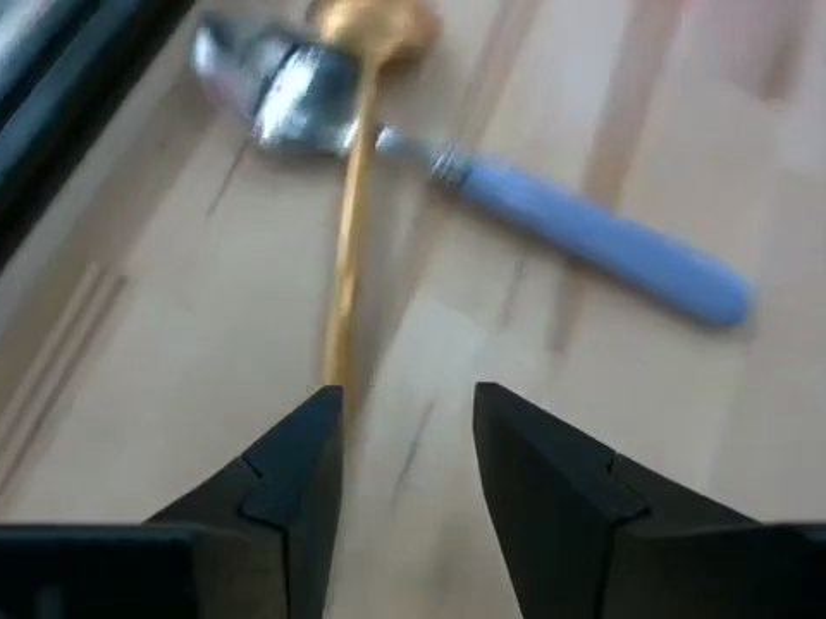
Compared with the blue-handled spoon at [568, 214], which side is the gold spoon at [348, 224] on in the image, left or right?
A) left
B) right
Answer: A)
down or up in the image to bring the gripper closer to the gold spoon at [348, 224]?
A) down
B) up
Answer: B)
Would the gripper's fingertips pass the gold spoon at [348, 224] on a forward move of 4 in?
A) Yes
B) No
Answer: A)
What's the vertical direction in the image for the gripper to retreat from the blue-handled spoon at [568, 214]?
A) up
B) down
Answer: B)
